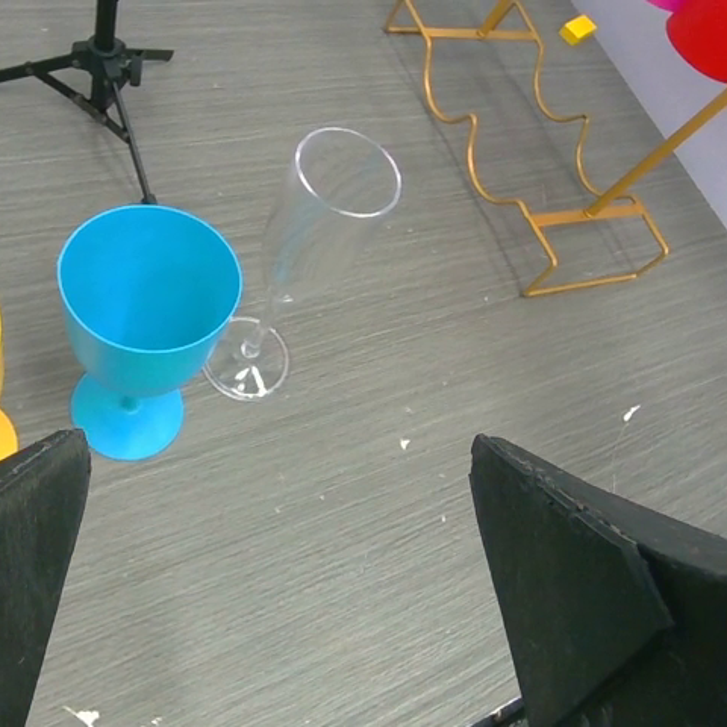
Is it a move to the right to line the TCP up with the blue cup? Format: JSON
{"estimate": false}
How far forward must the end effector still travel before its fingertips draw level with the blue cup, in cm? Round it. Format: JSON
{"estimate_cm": 19}
